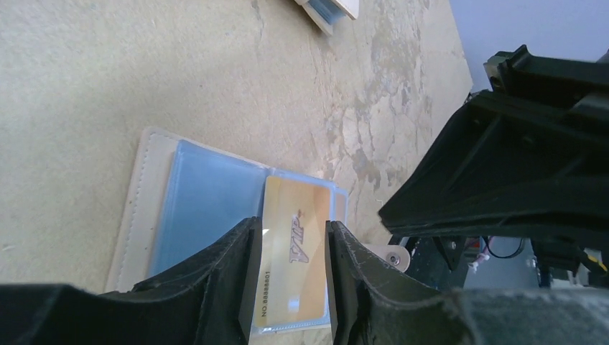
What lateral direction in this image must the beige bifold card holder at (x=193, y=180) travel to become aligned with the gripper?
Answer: right
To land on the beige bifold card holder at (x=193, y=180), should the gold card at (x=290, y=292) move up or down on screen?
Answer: up
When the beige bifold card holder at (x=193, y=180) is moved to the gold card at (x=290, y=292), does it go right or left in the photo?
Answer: right
